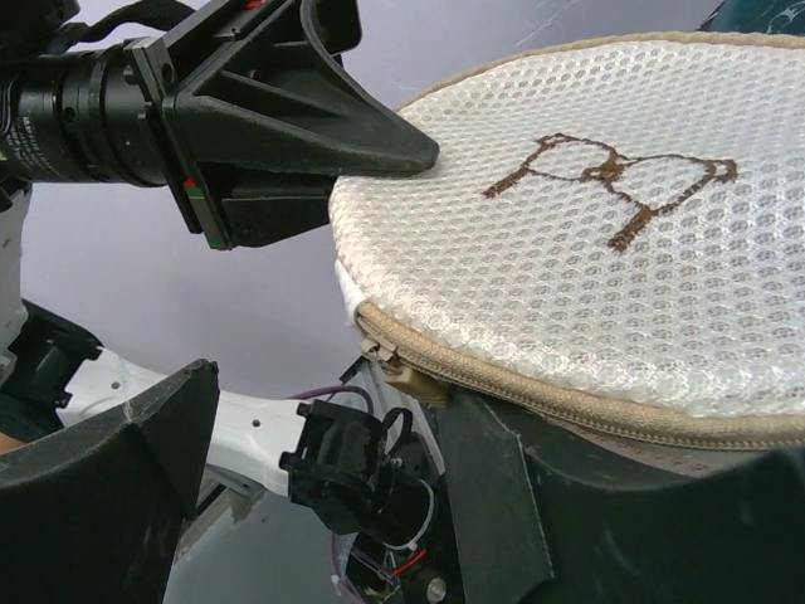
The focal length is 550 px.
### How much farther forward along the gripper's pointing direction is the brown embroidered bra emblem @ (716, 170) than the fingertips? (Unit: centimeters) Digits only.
1.7

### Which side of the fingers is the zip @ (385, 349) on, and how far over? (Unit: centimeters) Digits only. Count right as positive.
1.5

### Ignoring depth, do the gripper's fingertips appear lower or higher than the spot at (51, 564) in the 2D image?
higher

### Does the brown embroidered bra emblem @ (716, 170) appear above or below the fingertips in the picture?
above

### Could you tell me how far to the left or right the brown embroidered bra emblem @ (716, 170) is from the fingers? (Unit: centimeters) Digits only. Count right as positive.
8.9

